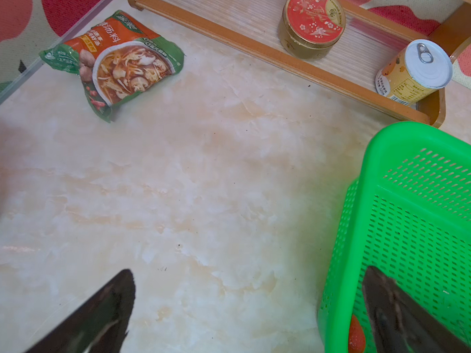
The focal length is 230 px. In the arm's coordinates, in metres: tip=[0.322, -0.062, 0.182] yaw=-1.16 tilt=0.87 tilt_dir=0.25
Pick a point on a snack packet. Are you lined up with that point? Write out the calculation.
Snack packet: pixel (120, 58)
Going straight down, the gripper lands at: (216, 260)
Offset right in the picture ≈ -0.136 m
Offset up in the picture ≈ 0.226 m
Picture right, in the arm's axes = (cos(yaw), sin(yaw)) = (cos(-1.16), sin(-1.16)) = (0.399, -0.917)
Picture up, in the arm's axes = (-sin(yaw), cos(yaw)) = (0.917, 0.399)
Move = offset right × picture right + offset up × picture up = -0.136 × (0.399, -0.917) + 0.226 × (0.917, 0.399) = (0.153, 0.215) m
Goal = tip + move = (0.322, -0.062) + (0.153, 0.215) = (0.475, 0.153) m
Length of the move = √(0.153² + 0.215²) = 0.264 m
Lined up (within 0.02 m)? 0.264 ≥ 0.02, so no
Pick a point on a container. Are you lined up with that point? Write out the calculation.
Container: pixel (313, 20)
Going straight down, the gripper lands at: (216, 260)
Offset right in the picture ≈ 0.129 m
Offset up in the picture ≈ 0.311 m
Picture right, in the arm's axes = (cos(yaw), sin(yaw)) = (cos(-1.16), sin(-1.16)) = (0.399, -0.917)
Picture up, in the arm's axes = (-sin(yaw), cos(yaw)) = (0.917, 0.399)
Move = offset right × picture right + offset up × picture up = 0.129 × (0.399, -0.917) + 0.311 × (0.917, 0.399) = (0.337, 0.006) m
Goal = tip + move = (0.322, -0.062) + (0.337, 0.006) = (0.659, -0.056) m
Length of the move = √(0.337² + 0.006²) = 0.337 m
Lined up (within 0.02 m)? 0.337 ≥ 0.02, so no
